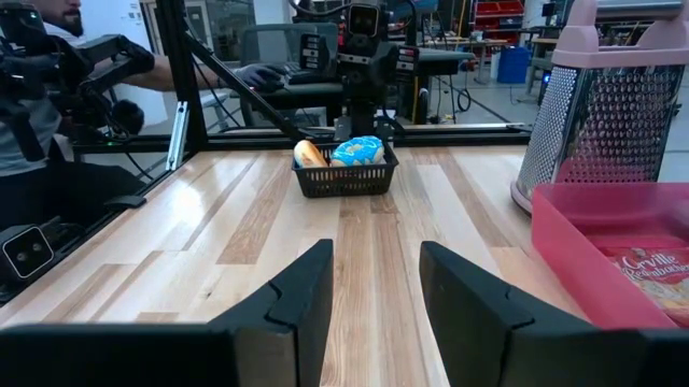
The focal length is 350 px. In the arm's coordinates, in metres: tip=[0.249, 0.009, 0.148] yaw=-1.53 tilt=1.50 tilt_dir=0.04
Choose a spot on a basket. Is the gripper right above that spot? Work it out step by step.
Basket: at (345, 177)
Going straight down, the gripper lands: below the image
Offset right in the image ~ -0.012 m
Offset up in the image ~ 0.388 m
Image right, in the arm's axes = (cos(yaw), sin(yaw)) = (cos(-1.53), sin(-1.53)) = (0.041, -0.999)
Image up, in the arm's axes = (-sin(yaw), cos(yaw)) = (0.999, 0.041)
Move = offset right * image right + offset up * image up = -0.012 * (0.041, -0.999) + 0.388 * (0.999, 0.041) = (0.387, 0.028) m
Goal = tip + move = (0.249, 0.009) + (0.387, 0.028) = (0.636, 0.037) m
Length of the move = sqrt(0.387**2 + 0.028**2) = 0.388 m
Lined up (within 0.02 m)? 0.388 >= 0.02, so no
